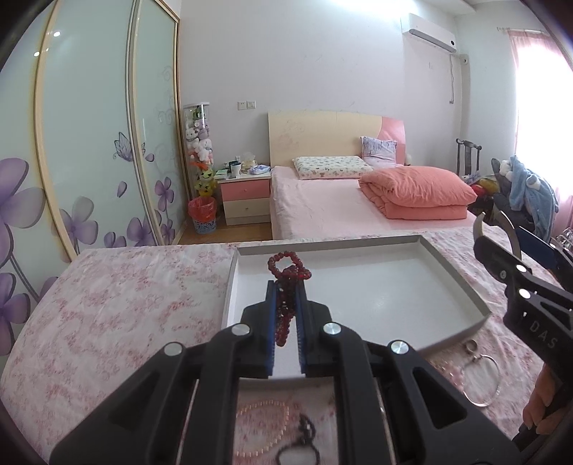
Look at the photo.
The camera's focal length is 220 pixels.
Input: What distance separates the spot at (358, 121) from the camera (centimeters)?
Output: 193.0 cm
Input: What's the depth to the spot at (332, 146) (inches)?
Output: 79.6 in
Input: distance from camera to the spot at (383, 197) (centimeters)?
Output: 121.7 cm
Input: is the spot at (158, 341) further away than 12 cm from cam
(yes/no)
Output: yes
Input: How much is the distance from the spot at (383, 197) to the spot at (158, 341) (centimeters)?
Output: 129.8 cm
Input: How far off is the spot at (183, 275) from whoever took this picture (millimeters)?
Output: 323 mm
